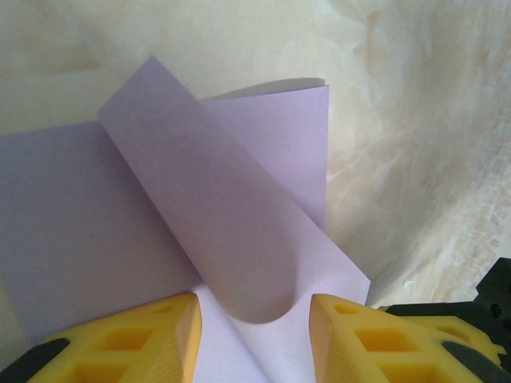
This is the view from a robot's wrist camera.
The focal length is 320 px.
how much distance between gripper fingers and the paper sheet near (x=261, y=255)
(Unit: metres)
0.018 metres.
